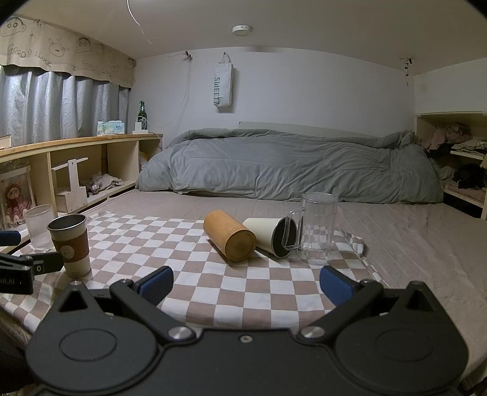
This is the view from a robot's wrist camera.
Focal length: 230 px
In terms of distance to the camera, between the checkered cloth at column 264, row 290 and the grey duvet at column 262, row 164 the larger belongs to the grey duvet.
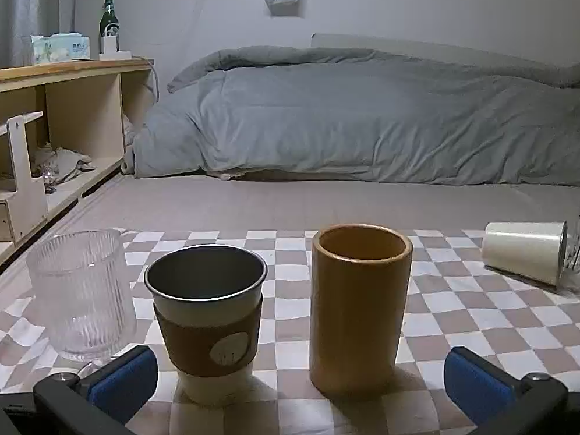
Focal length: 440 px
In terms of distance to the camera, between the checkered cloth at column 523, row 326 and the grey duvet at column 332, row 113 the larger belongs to the grey duvet.
